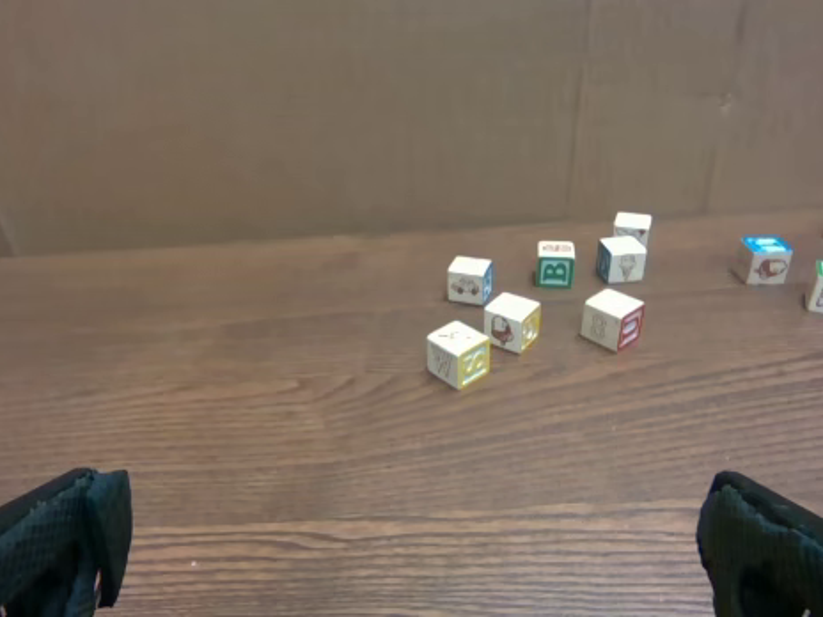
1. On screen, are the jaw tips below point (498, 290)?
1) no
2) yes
2) yes
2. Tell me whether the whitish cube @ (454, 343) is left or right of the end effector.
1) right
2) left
1) right
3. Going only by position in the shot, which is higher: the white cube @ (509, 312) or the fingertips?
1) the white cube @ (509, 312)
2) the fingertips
1) the white cube @ (509, 312)
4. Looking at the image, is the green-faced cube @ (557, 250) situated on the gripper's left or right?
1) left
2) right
2) right
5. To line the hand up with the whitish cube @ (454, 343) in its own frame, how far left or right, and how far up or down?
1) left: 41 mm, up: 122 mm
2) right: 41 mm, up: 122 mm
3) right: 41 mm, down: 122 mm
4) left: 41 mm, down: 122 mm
3) right: 41 mm, down: 122 mm
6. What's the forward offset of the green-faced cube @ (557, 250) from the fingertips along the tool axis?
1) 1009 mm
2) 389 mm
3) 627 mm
2) 389 mm
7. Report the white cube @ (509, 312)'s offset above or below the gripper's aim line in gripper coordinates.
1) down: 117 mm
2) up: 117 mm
1) down: 117 mm
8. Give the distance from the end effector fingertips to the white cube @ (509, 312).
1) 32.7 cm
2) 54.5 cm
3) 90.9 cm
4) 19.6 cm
1) 32.7 cm
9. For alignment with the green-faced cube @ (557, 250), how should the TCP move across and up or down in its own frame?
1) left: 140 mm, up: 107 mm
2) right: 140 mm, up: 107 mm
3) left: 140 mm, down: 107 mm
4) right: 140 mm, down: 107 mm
4) right: 140 mm, down: 107 mm
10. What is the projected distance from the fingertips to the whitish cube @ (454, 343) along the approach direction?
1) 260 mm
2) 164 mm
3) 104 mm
1) 260 mm
